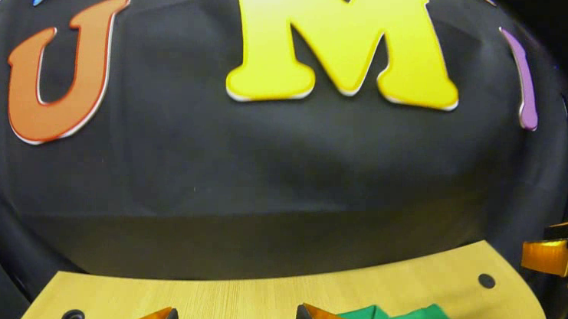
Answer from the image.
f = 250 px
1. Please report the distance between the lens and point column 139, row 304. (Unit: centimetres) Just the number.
28.5
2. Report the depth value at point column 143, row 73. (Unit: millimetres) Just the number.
272
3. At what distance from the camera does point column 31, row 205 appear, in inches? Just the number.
10.3
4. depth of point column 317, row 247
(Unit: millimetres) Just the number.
358
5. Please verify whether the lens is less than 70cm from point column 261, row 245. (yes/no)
yes
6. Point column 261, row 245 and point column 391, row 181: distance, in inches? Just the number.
8.7
